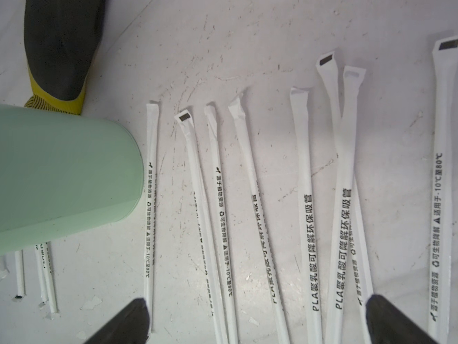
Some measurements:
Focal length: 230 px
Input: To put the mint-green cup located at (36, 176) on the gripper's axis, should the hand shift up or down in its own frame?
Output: up
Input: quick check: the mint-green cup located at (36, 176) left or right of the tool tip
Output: left
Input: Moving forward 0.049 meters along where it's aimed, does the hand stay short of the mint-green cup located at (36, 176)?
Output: yes
